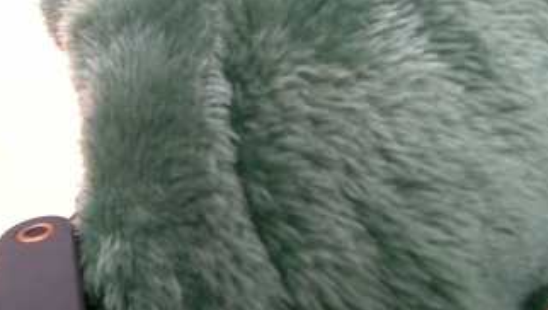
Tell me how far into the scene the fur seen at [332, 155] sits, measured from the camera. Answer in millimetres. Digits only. 55
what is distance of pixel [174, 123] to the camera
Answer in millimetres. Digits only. 60
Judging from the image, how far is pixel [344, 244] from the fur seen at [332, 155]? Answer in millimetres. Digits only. 13
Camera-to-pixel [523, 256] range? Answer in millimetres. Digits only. 58
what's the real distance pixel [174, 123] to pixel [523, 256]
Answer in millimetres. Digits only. 59
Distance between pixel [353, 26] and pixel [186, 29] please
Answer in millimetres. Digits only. 28
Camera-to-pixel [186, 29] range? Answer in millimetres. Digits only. 62
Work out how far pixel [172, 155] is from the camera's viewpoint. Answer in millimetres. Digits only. 60
